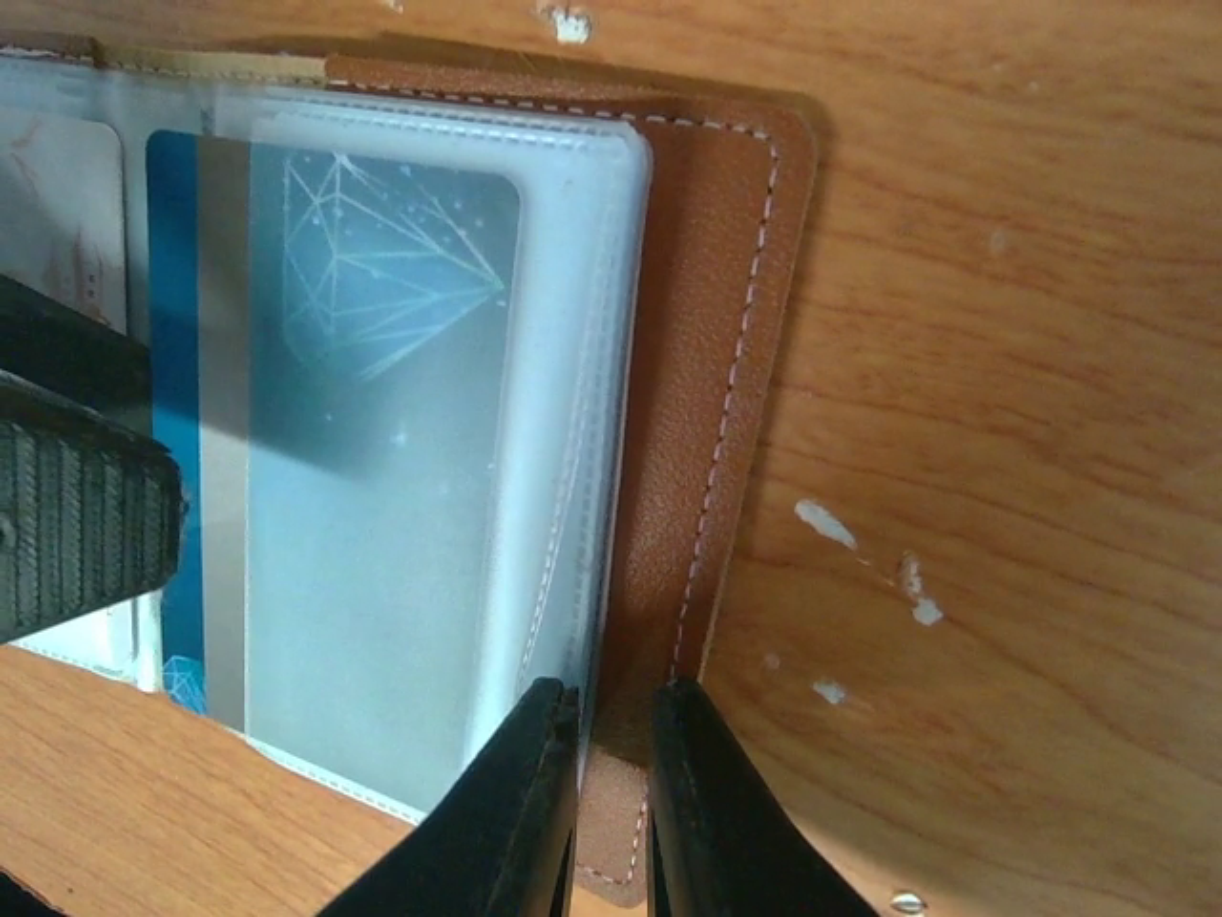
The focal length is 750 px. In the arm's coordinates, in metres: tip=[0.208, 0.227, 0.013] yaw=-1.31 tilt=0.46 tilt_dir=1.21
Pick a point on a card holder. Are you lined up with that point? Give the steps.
Card holder: pixel (716, 344)
Going straight down, the gripper lands at: (621, 709)
Offset right in the picture: about 0.011 m
Offset up in the picture: about 0.047 m
Picture right, in the arm's axes = (cos(yaw), sin(yaw)) = (cos(-1.31), sin(-1.31)) = (0.258, -0.966)
Picture up, in the arm's axes = (-sin(yaw), cos(yaw)) = (0.966, 0.258)
Move = offset right * picture right + offset up * picture up = 0.011 * (0.258, -0.966) + 0.047 * (0.966, 0.258) = (0.048, 0.002) m
Goal = tip + move = (0.208, 0.227) + (0.048, 0.002) = (0.256, 0.229) m
Length of the move = sqrt(0.048^2 + 0.002^2) = 0.048 m
Lined up (within 0.02 m)? 0.048 >= 0.02, so no
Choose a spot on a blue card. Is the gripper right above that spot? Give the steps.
Blue card: pixel (363, 478)
Going straight down, the gripper lands at: (621, 709)
Offset right in the picture: about -0.032 m
Offset up in the picture: about 0.029 m
Picture right, in the arm's axes = (cos(yaw), sin(yaw)) = (cos(-1.31), sin(-1.31)) = (0.258, -0.966)
Picture up, in the arm's axes = (-sin(yaw), cos(yaw)) = (0.966, 0.258)
Move = offset right * picture right + offset up * picture up = -0.032 * (0.258, -0.966) + 0.029 * (0.966, 0.258) = (0.020, 0.038) m
Goal = tip + move = (0.208, 0.227) + (0.020, 0.038) = (0.228, 0.265) m
Length of the move = sqrt(0.020^2 + 0.038^2) = 0.043 m
Lined up (within 0.02 m)? 0.043 >= 0.02, so no
